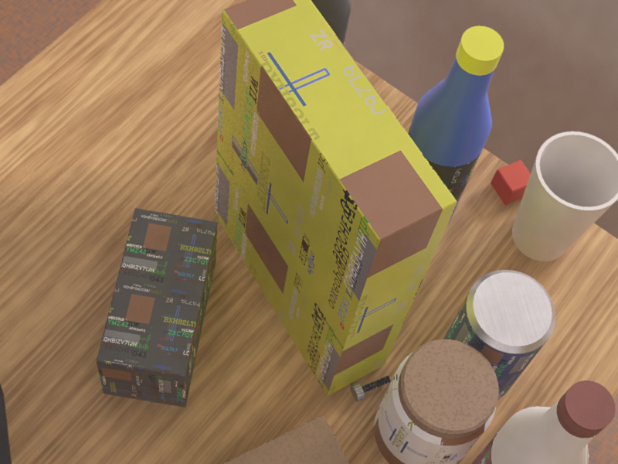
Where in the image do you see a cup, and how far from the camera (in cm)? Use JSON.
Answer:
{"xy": [575, 182], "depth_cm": 90.5}

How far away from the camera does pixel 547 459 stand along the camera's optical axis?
670mm

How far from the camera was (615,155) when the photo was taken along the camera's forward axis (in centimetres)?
85.4

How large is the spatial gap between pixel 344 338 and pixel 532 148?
797 millimetres

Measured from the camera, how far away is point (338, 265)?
69.5 centimetres

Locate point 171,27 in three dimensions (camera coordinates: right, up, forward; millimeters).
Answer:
(-131, 194, 1010)

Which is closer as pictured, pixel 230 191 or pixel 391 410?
pixel 391 410

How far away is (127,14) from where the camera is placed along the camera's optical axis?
1.01m

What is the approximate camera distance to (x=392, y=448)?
0.80 m

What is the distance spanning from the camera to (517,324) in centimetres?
76.5

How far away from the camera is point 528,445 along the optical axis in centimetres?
67.8

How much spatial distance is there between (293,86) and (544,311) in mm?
259

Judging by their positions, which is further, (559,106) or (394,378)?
(559,106)

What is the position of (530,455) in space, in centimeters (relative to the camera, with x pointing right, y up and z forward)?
(14.1, -14.2, 67.8)

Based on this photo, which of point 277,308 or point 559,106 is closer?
point 277,308

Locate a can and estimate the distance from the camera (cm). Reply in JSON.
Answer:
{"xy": [505, 322], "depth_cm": 76.5}

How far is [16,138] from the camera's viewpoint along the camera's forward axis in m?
0.94

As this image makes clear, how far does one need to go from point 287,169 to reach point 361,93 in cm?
7.7

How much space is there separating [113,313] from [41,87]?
27.6 centimetres
